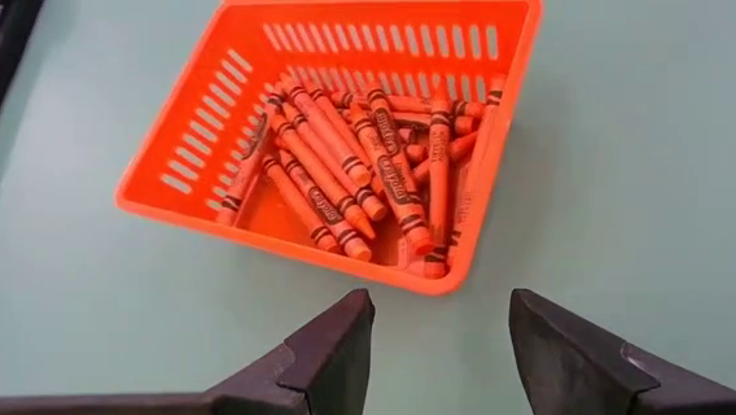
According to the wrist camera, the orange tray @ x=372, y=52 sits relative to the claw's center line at seven centimetres up.
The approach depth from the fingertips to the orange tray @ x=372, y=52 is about eleven centimetres.
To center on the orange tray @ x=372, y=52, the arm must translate left.
